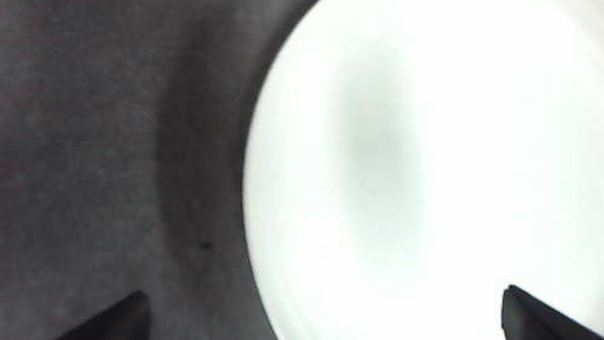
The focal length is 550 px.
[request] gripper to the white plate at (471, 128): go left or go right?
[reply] Right
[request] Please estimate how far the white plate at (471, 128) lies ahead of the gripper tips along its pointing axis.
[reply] 13 centimetres
